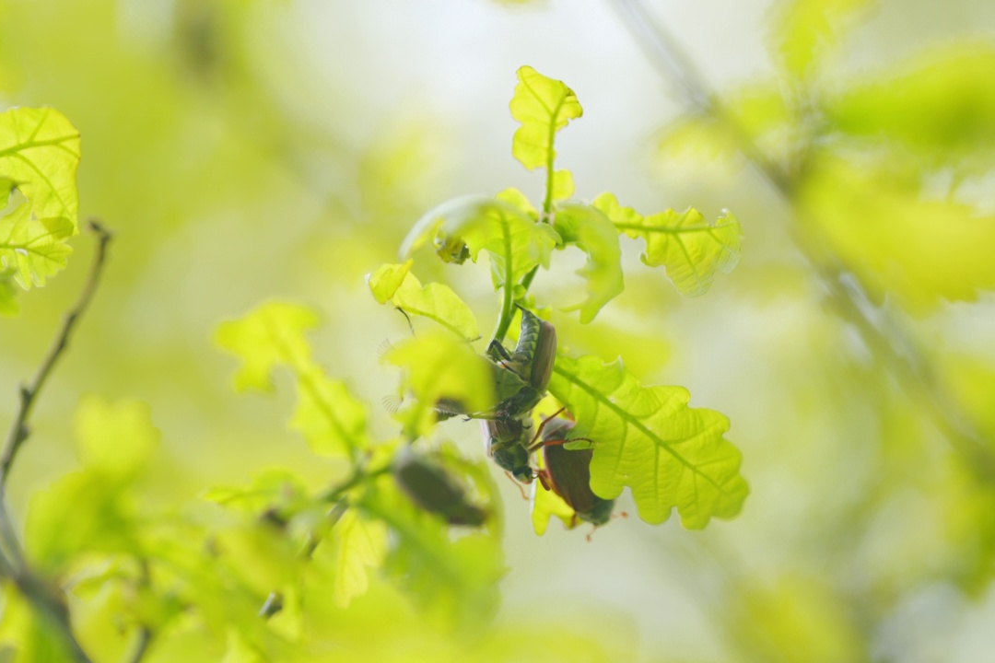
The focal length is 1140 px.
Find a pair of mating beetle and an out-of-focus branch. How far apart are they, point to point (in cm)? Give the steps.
Pair of mating beetle: at (515, 423), depth ≈ 23.2 cm
Out-of-focus branch: at (50, 362), depth ≈ 25.4 cm
Offset in the image plane ≈ 10.3 cm
Depth offset = 25.4 − 23.2 = 2.2 cm
Distance = √(offset in the image plane² + depth offset²) = √(10.3² + 2.2²) = 10.5 cm
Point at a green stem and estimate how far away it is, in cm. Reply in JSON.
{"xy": [511, 306], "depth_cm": 23.4}
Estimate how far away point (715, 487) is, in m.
0.236
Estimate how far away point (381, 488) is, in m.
0.199
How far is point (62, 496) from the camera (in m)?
0.178
